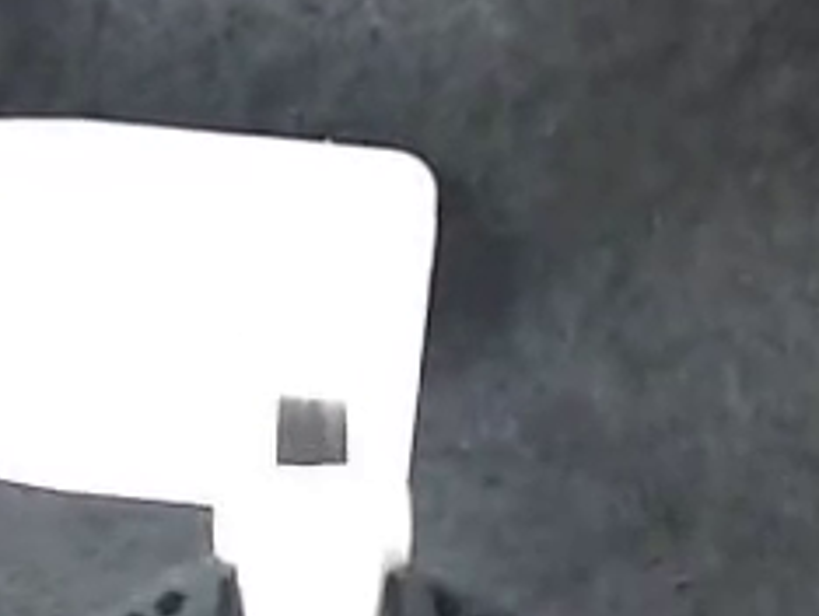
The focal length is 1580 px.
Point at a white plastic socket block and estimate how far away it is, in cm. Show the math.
Position in the image: (89, 302)
Edges: (92, 491), (127, 128)
Span in the image = sqrt((127 - 92)**2 + (491 - 128)**2) = 365 px
True span ~ 3.5 cm
Depth = focal length * true span / span in the image = 1580 * 3.5 / 365 = 15.2 cm
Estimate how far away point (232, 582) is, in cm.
12.6
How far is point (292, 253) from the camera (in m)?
0.14
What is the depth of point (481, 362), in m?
0.16
